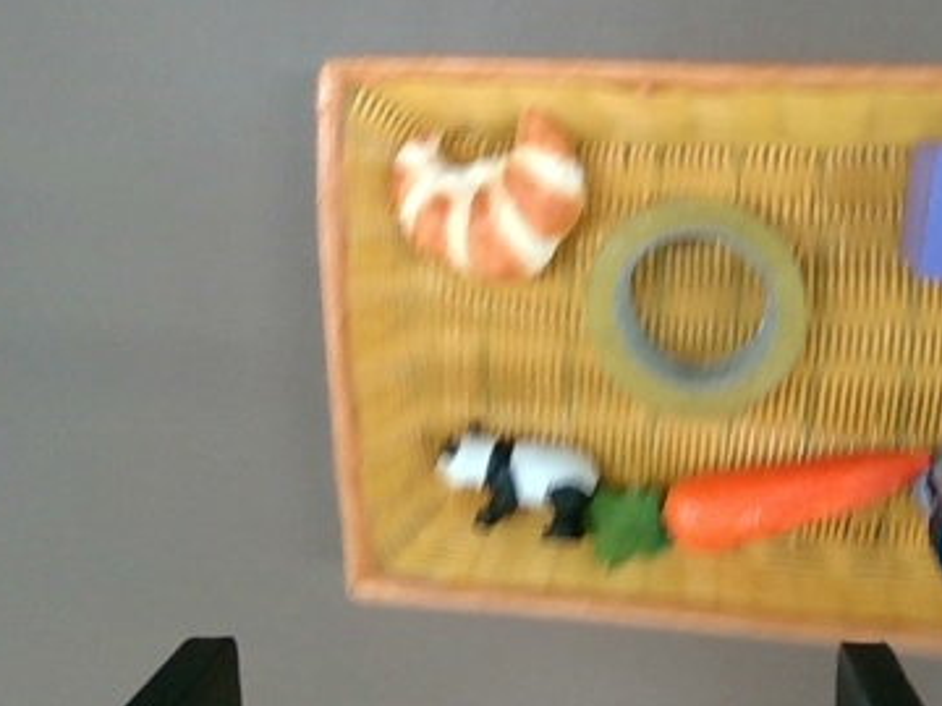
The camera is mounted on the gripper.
[request] To bring the croissant toy into the middle of the view after focusing on the tape, should I tell the operator to pan right or left?
[reply] Left.
[request] Which way should the camera turn, left or right, for the tape to leave the frame before whatever is at the centre of the current view does?
[reply] Left.
